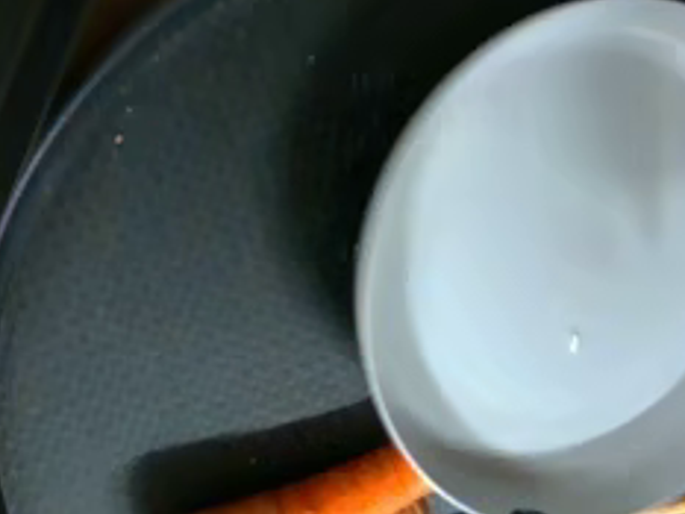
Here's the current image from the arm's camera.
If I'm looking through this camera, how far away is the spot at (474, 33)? about 0.34 m
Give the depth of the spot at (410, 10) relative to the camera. about 0.33 m
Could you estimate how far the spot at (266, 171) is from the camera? about 0.32 m
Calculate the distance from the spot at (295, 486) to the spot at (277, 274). about 0.08 m
